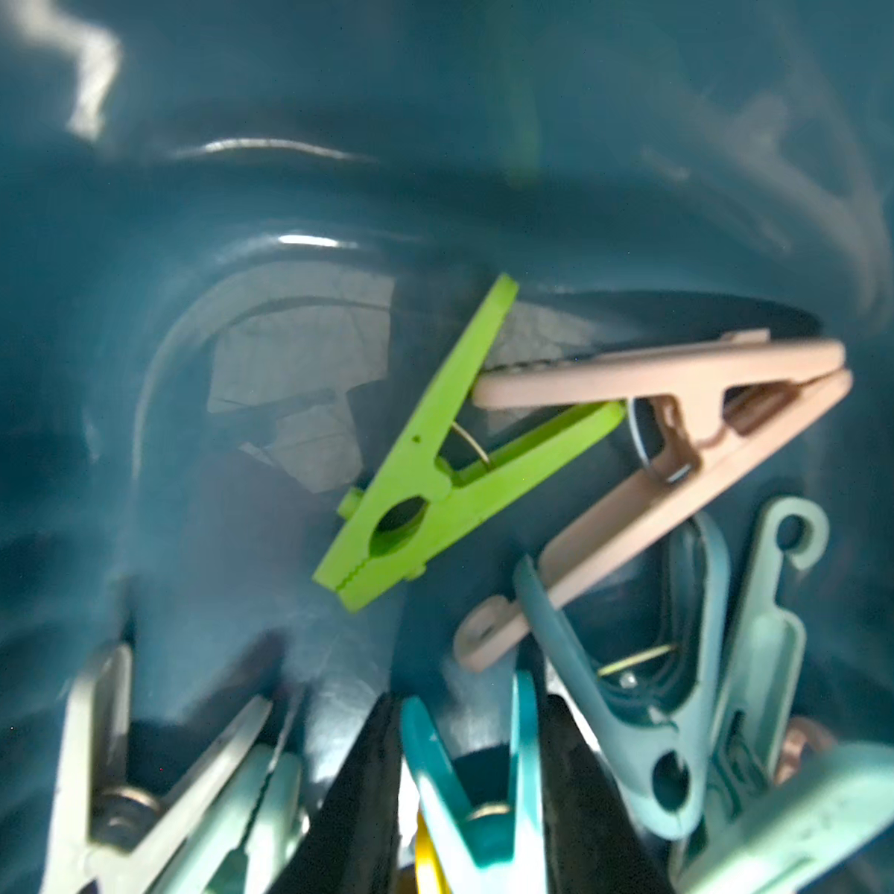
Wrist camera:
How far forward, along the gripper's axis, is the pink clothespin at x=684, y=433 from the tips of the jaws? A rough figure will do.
1 centimeter
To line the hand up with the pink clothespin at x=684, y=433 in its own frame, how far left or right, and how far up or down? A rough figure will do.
3 centimeters right and 5 centimeters up
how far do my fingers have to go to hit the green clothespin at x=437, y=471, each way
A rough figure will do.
1 centimeter left, then 5 centimeters up, then 1 centimeter forward
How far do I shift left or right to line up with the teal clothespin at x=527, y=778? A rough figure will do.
1 centimeter right
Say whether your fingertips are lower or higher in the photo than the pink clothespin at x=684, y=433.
lower
